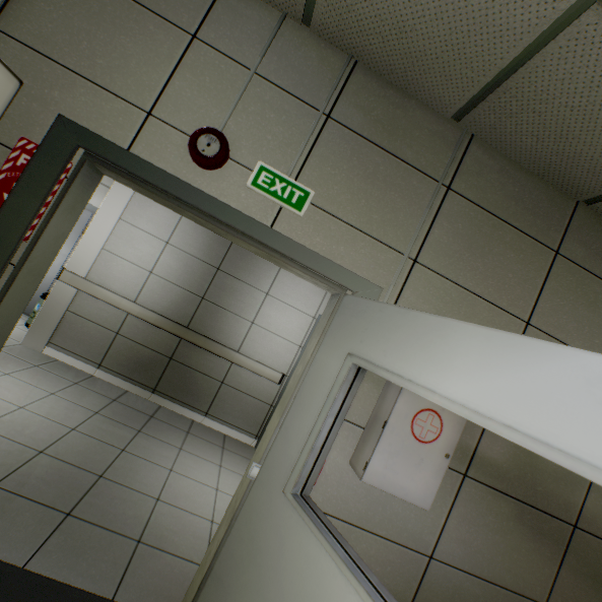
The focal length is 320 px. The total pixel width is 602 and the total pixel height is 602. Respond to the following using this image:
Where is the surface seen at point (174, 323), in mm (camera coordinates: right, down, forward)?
(-1823, 318, 4626)

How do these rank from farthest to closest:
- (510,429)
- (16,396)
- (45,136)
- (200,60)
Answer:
1. (16,396)
2. (200,60)
3. (45,136)
4. (510,429)

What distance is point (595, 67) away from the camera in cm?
137

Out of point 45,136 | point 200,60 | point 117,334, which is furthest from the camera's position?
point 117,334

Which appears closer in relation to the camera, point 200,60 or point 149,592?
point 200,60

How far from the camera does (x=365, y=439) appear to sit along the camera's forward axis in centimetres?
173

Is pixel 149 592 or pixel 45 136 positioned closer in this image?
pixel 45 136

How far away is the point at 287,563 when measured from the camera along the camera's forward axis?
1.27 meters

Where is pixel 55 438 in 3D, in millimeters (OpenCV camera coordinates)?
(-2158, 1201, 2817)

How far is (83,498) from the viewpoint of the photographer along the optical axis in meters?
2.34

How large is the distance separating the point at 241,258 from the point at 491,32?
389 centimetres

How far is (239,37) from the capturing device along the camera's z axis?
68.4 inches

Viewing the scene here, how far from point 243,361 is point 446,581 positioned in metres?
3.43

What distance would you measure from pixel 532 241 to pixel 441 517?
1.72 metres

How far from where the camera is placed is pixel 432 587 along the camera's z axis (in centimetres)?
185

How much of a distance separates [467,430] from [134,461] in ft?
9.48

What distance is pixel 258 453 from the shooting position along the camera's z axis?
1809 millimetres

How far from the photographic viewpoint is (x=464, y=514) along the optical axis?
190 cm

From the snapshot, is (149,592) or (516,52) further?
(149,592)

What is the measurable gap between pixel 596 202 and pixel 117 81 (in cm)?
283

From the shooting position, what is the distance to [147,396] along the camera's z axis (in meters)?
4.57

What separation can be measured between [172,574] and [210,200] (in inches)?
93.3

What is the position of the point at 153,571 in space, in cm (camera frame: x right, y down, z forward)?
(-94, 172, 207)
